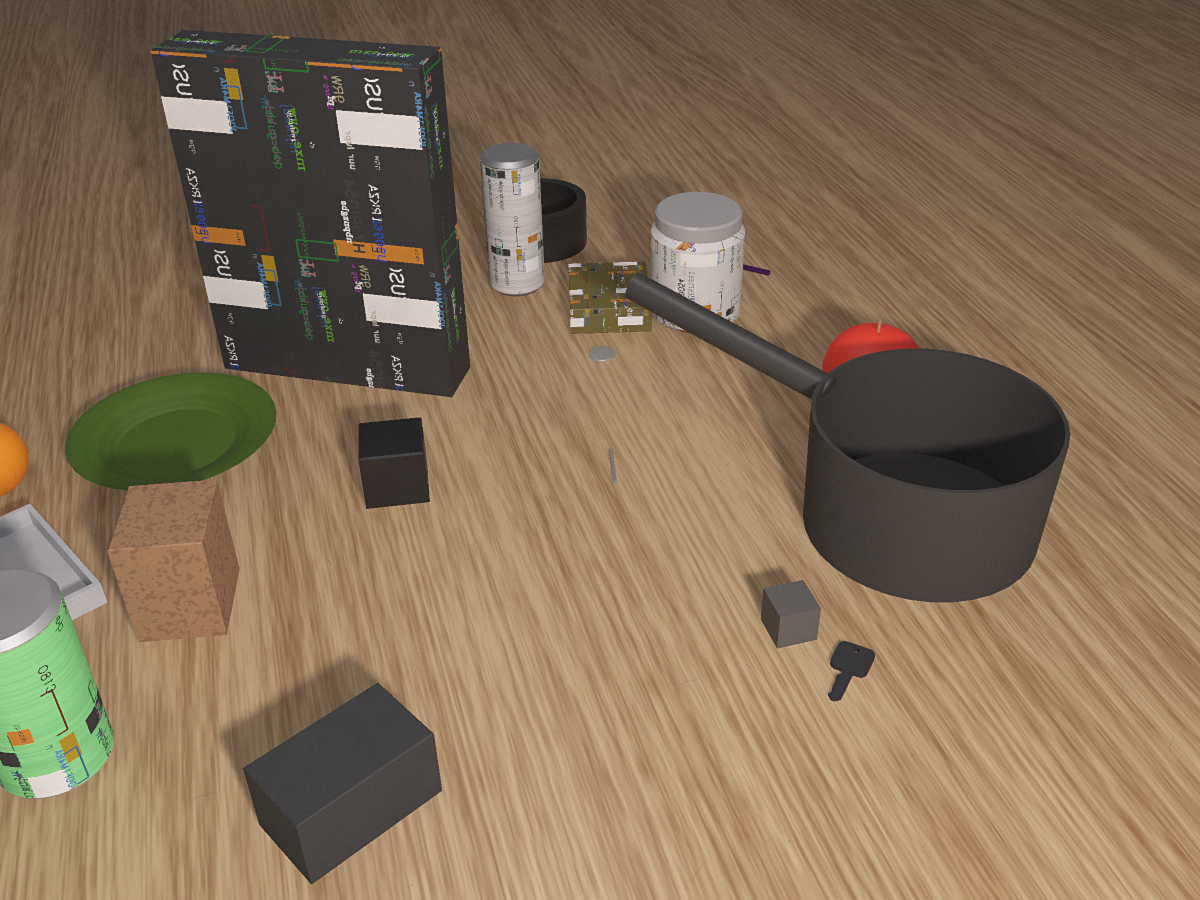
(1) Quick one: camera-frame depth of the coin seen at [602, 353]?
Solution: 1.068 m
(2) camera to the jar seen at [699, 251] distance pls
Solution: 1.042 m
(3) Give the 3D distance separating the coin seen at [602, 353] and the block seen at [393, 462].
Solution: 0.258 m
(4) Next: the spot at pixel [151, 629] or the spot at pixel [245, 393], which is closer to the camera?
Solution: the spot at pixel [151, 629]
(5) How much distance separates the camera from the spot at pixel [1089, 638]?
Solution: 0.785 m
